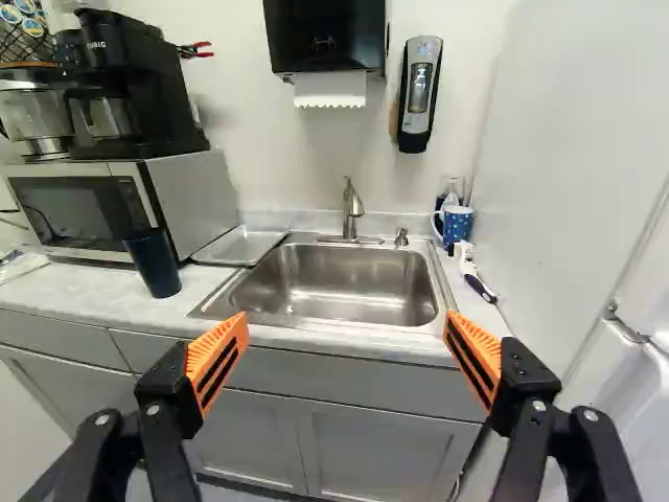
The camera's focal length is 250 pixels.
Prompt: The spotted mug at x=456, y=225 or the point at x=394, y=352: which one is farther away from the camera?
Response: That's the spotted mug at x=456, y=225.

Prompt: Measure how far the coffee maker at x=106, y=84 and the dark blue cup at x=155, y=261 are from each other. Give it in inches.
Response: Best guess: 19.7 in.

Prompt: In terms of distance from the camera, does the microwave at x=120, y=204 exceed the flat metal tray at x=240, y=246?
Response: no

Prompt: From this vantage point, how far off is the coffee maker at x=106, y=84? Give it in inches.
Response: About 24.5 in from the camera.

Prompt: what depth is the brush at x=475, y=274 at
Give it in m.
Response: Around 0.688 m.

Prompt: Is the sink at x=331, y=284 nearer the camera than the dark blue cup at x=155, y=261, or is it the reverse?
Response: It looks like the dark blue cup is nearer.

